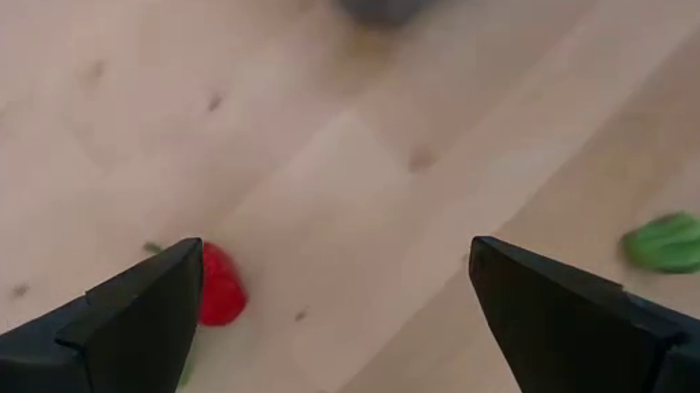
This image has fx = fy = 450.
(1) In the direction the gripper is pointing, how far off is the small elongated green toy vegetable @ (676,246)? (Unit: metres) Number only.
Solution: 0.090
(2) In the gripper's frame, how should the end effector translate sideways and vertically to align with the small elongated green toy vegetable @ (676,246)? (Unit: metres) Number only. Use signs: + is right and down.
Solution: [0.170, 0.042]
